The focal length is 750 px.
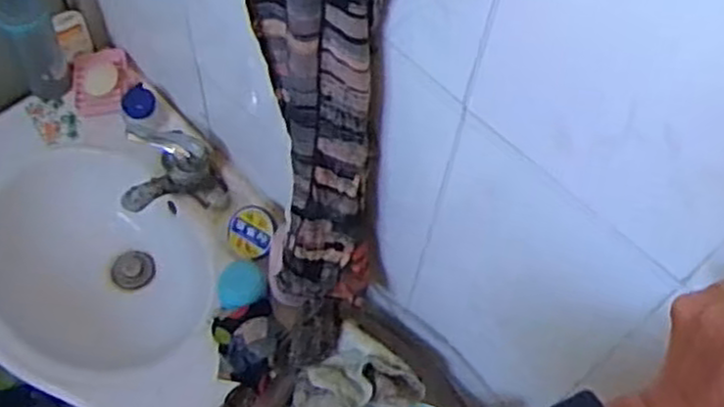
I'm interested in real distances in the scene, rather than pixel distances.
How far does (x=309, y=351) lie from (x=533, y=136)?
46.3 centimetres

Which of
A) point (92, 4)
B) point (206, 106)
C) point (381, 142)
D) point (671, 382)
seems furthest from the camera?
point (92, 4)

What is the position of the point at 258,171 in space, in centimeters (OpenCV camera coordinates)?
(-14.9, -4.6, 107.3)

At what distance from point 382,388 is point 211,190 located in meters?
0.394

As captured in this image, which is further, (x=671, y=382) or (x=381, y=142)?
(x=381, y=142)

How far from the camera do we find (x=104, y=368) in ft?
3.815

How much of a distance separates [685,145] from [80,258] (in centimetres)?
101.5

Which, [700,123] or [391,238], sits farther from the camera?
[391,238]

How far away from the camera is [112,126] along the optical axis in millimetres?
1161

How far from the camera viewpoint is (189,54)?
977 mm

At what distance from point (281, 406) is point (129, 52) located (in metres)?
0.626

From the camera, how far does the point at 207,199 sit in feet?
3.515

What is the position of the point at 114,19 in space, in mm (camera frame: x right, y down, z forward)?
(-382, -284, 1151)

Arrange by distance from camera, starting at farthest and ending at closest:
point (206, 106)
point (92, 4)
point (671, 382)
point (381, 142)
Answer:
point (92, 4) > point (206, 106) > point (381, 142) > point (671, 382)

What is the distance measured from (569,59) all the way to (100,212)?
93.1 centimetres

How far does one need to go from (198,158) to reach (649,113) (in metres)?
0.717

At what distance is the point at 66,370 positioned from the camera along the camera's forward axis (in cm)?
115.5

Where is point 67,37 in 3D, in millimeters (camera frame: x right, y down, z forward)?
(-441, -248, 1114)

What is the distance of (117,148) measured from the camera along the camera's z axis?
117.9cm

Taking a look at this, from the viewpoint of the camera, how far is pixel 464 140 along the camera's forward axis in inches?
24.04

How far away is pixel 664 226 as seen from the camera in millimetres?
492

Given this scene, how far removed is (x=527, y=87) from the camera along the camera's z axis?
0.509 m

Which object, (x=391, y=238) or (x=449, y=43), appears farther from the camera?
(x=391, y=238)
